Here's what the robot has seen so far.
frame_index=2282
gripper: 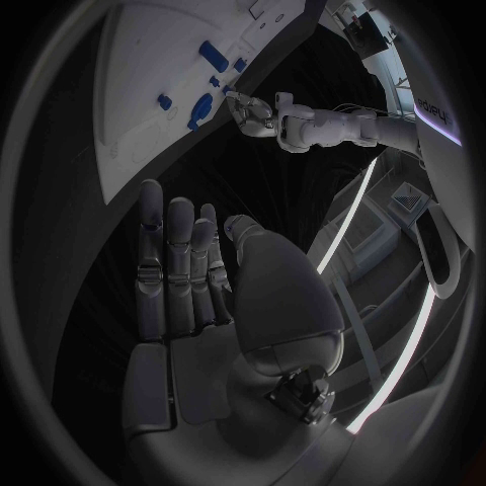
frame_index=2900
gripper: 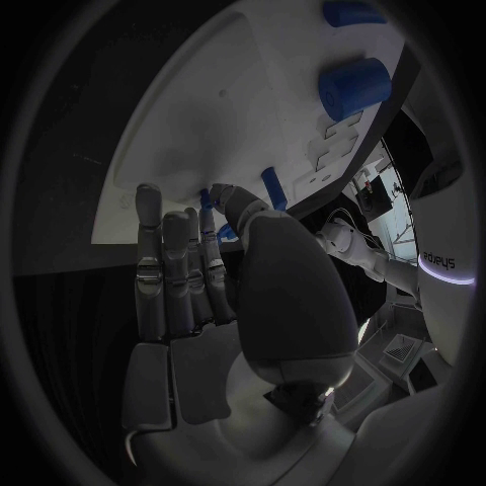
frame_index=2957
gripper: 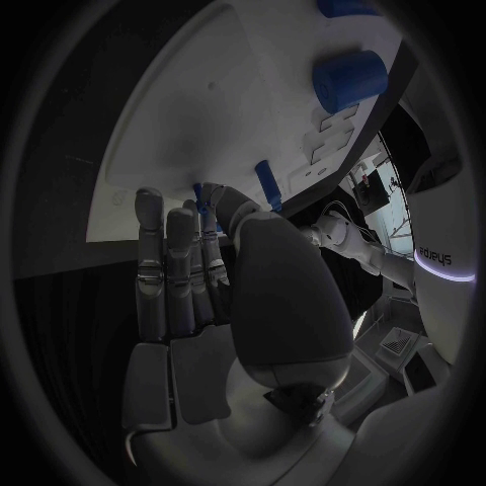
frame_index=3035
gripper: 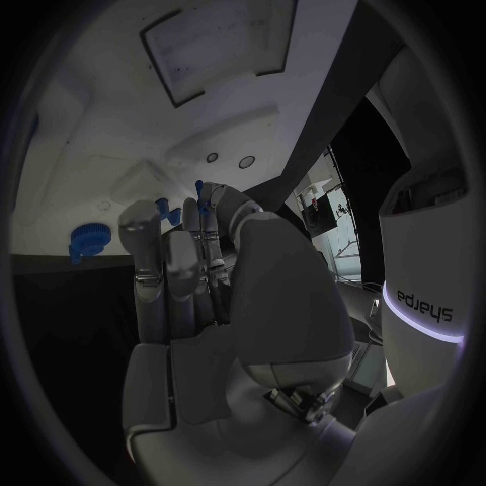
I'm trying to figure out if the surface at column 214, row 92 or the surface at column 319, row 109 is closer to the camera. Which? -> surface at column 214, row 92
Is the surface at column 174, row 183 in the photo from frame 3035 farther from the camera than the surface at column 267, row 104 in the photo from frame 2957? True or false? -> True
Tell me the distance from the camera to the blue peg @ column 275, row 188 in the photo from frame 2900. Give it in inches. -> 5.4
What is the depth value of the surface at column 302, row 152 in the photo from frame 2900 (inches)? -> 6.0
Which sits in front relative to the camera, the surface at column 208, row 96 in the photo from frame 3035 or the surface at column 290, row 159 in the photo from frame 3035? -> surface at column 208, row 96 in the photo from frame 3035
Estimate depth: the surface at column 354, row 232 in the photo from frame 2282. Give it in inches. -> 76.9
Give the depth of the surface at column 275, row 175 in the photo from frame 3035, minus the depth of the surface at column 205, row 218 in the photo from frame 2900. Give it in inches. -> 4.8
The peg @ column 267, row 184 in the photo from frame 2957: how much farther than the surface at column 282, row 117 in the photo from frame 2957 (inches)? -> 1.5
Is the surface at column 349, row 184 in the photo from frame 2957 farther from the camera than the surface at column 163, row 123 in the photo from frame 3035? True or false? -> True
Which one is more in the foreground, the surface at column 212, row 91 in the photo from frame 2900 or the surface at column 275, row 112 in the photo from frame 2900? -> surface at column 212, row 91 in the photo from frame 2900
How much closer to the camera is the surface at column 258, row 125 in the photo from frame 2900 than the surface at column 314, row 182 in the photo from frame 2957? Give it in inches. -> 9.0
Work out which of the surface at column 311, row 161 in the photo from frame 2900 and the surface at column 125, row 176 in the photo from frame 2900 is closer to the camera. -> surface at column 125, row 176 in the photo from frame 2900
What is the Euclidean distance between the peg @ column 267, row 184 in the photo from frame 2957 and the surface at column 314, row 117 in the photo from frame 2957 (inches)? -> 3.2
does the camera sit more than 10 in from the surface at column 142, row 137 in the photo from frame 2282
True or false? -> False
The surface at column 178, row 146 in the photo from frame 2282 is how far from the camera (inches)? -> 13.0
